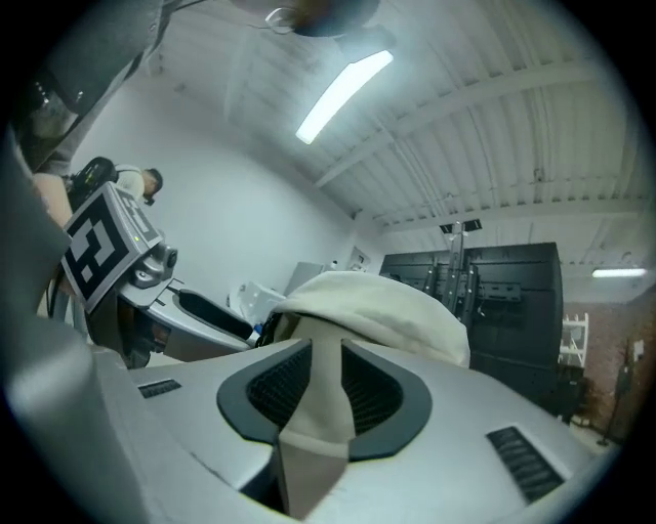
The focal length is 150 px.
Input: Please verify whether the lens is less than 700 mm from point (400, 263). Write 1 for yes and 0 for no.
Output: 0
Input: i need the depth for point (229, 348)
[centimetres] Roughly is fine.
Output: 11 cm.
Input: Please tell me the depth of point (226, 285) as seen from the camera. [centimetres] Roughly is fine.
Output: 179 cm.
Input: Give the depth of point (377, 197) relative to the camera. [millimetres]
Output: 2540 mm.
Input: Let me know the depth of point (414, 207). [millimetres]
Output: 2382 mm.
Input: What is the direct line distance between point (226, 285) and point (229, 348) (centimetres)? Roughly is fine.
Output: 210 cm.
